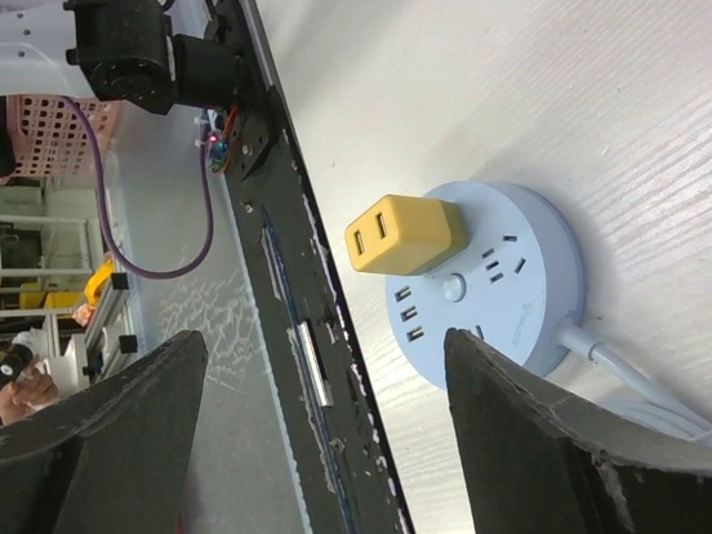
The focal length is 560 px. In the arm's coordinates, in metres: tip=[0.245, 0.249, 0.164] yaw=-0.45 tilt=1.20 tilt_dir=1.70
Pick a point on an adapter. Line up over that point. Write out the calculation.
Adapter: pixel (502, 290)
Spot straight below the gripper: (619, 317)
Error right in the picture ≈ -0.040 m
Error up in the picture ≈ 0.012 m
Picture right, in the arm's axes = (cos(yaw), sin(yaw)) = (cos(-0.45), sin(-0.45)) = (0.900, -0.435)
Picture up, in the arm's axes = (-sin(yaw), cos(yaw)) = (0.435, 0.900)
Move = error right · picture right + error up · picture up = -0.040 · (0.900, -0.435) + 0.012 · (0.435, 0.900) = (-0.031, 0.028) m
Target = tip + move = (0.245, 0.249) + (-0.031, 0.028) = (0.214, 0.277) m
Distance to move = √((-0.031)² + 0.028²) = 0.042 m
Already lined up (within 0.02 m)? 0.042 ≥ 0.02, so no
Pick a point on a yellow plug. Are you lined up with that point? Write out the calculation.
Yellow plug: pixel (408, 235)
Spot straight below the gripper: (619, 317)
Error right in the picture ≈ -0.060 m
Error up in the picture ≈ 0.037 m
Picture right, in the arm's axes = (cos(yaw), sin(yaw)) = (cos(-0.45), sin(-0.45)) = (0.900, -0.435)
Picture up, in the arm's axes = (-sin(yaw), cos(yaw)) = (0.435, 0.900)
Move = error right · picture right + error up · picture up = -0.060 · (0.900, -0.435) + 0.037 · (0.435, 0.900) = (-0.038, 0.059) m
Target = tip + move = (0.245, 0.249) + (-0.038, 0.059) = (0.207, 0.308) m
Distance to move = √((-0.038)² + 0.059²) = 0.070 m
Lined up (within 0.02 m)? 0.070 ≥ 0.02, so no
